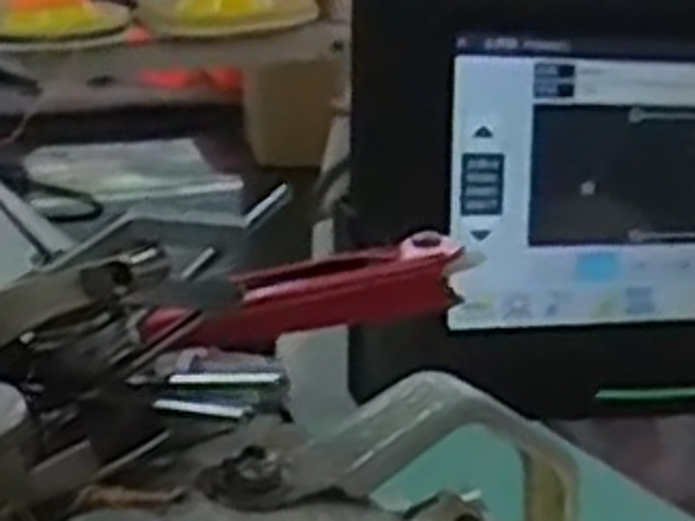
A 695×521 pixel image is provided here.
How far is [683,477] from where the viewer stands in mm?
1166

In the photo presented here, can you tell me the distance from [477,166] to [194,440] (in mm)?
238

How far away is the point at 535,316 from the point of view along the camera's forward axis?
1.302 ft

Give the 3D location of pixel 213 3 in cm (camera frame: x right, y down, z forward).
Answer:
(-9.2, -18.0, 98.0)

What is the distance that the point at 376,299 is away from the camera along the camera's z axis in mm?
197

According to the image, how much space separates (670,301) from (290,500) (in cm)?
27.0

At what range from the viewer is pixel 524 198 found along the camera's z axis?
1.297ft

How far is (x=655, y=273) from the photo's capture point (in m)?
0.402

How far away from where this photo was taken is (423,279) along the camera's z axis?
19.9 centimetres

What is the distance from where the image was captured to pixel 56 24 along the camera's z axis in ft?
2.856

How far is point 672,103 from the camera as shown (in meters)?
0.399

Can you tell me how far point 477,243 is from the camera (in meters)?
0.389

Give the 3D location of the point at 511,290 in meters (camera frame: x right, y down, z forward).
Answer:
(0.048, 0.009, 0.396)

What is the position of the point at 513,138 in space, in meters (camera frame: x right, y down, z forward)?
(0.048, -0.036, 0.392)
